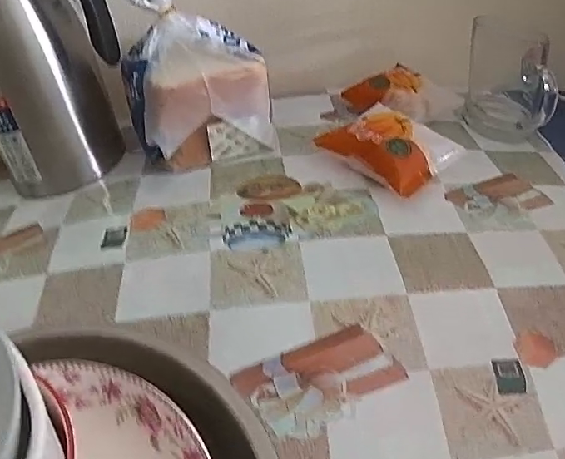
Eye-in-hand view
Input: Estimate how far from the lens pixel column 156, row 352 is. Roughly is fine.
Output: approximately 24 centimeters
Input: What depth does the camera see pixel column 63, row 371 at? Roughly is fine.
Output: approximately 23 centimeters
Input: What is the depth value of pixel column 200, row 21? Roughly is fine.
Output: approximately 44 centimeters
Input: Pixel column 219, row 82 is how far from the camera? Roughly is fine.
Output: approximately 42 centimeters
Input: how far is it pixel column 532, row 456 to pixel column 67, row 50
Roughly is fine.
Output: approximately 48 centimeters
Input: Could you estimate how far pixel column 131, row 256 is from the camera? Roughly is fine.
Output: approximately 39 centimeters
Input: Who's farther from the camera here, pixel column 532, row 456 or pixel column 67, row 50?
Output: pixel column 67, row 50
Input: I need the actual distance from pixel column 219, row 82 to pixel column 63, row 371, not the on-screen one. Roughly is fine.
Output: approximately 28 centimeters
